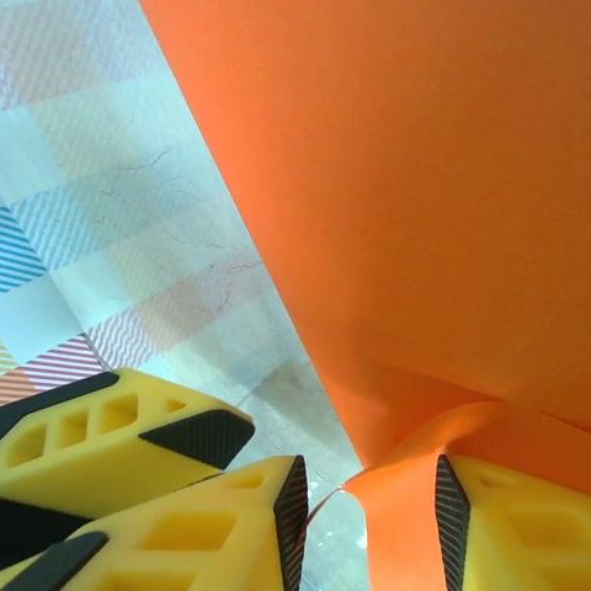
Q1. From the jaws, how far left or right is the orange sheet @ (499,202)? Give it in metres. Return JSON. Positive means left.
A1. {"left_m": -0.015}

